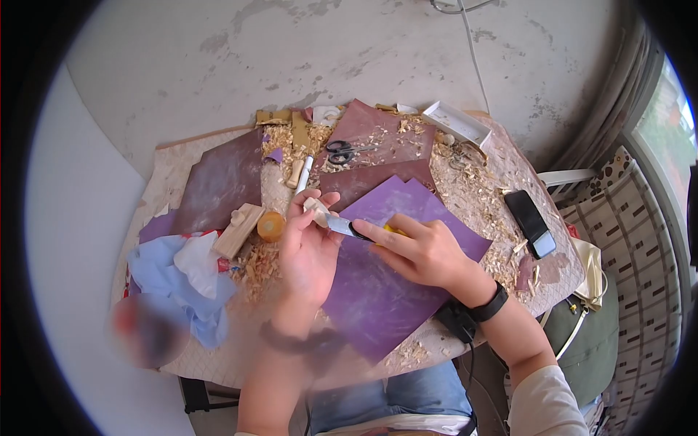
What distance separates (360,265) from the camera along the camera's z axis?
1.147 feet

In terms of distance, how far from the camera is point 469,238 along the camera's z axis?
1.125 ft

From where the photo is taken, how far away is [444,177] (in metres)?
0.448

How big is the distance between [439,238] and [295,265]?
0.164 m

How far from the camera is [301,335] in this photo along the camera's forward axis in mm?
242

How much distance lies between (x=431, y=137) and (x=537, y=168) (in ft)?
3.167

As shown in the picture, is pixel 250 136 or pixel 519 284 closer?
pixel 519 284

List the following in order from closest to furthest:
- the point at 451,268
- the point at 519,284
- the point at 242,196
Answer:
the point at 451,268 < the point at 519,284 < the point at 242,196

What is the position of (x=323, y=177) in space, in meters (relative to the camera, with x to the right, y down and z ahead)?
(-0.079, -0.075, 0.418)

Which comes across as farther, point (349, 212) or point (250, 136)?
point (250, 136)

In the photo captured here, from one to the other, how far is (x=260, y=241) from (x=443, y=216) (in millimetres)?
333

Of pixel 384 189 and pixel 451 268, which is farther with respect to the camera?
pixel 384 189

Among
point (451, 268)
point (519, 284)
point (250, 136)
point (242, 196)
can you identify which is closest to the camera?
point (451, 268)

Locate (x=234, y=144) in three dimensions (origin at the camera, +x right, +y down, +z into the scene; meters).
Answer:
(-0.331, -0.183, 0.477)

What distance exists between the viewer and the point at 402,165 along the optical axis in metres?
0.433

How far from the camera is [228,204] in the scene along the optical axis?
0.397m

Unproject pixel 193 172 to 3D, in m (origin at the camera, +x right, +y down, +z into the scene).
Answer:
(-0.440, -0.114, 0.442)

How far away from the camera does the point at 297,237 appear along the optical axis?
23.2 cm

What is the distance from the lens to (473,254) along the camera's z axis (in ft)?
1.068

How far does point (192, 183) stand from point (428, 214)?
545mm

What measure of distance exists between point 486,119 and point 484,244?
0.411 metres

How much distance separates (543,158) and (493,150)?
0.771 m

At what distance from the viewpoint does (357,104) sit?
1.735 ft
